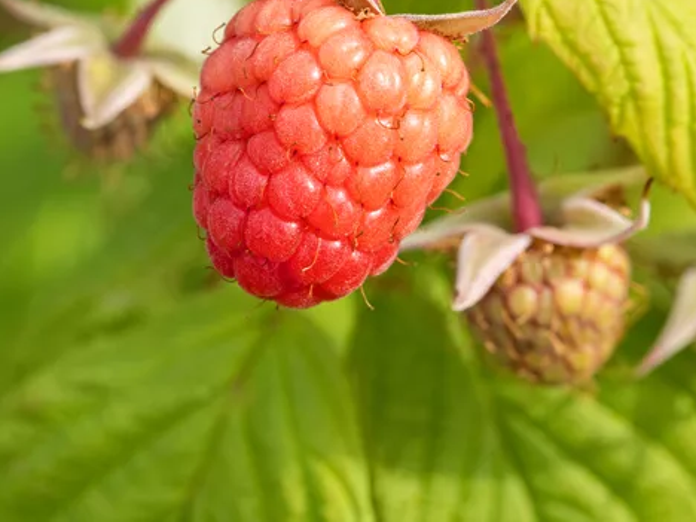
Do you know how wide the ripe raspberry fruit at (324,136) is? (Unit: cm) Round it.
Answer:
About 2 cm
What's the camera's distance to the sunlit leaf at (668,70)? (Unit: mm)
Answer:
About 148 mm
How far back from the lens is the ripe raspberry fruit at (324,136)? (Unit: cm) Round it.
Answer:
About 14 cm
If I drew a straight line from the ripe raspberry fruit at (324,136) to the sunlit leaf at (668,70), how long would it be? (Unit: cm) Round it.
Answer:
About 3 cm
